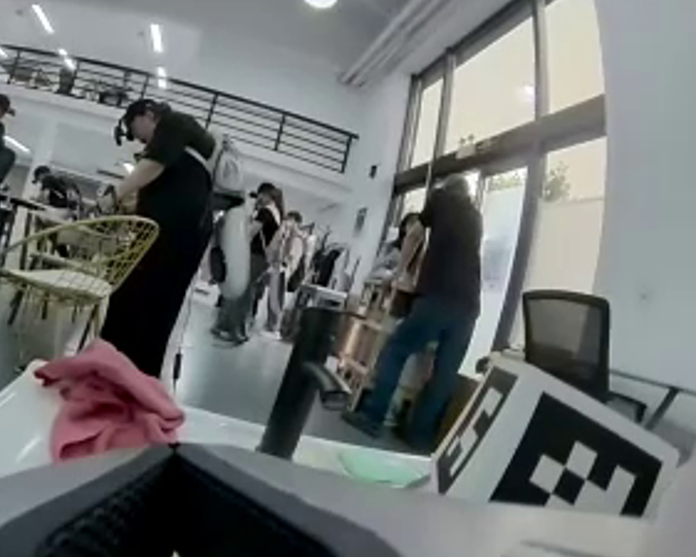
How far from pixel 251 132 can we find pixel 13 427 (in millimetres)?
6418

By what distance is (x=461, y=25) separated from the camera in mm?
4716

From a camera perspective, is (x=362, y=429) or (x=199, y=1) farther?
(x=199, y=1)

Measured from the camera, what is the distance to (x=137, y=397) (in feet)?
1.062

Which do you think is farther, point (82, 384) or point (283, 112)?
point (283, 112)

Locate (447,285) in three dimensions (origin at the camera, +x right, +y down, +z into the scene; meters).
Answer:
(0.553, 0.042, 2.250)

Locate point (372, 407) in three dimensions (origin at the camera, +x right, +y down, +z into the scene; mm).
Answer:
(171, 746, 2270)

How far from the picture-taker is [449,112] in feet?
16.576

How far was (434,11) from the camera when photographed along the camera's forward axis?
4640 mm

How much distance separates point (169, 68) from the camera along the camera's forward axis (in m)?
5.358

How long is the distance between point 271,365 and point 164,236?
6.980 ft

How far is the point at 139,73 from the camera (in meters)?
5.063

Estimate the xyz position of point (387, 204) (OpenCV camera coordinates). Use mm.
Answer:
(600, -1068, 5731)

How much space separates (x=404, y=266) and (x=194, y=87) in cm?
509.7

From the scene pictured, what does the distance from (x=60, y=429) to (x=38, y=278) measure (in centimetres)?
86.3

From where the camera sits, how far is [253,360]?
3.034 m

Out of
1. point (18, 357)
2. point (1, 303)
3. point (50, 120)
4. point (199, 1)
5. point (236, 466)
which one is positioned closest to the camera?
point (236, 466)

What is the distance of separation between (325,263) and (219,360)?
295.0cm

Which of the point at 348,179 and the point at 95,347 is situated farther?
the point at 348,179

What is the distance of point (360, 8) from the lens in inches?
218.12

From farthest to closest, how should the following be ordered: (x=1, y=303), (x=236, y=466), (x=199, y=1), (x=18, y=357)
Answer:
(x=199, y=1) → (x=1, y=303) → (x=18, y=357) → (x=236, y=466)

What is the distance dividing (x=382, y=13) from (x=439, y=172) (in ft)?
9.568

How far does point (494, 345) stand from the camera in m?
3.561
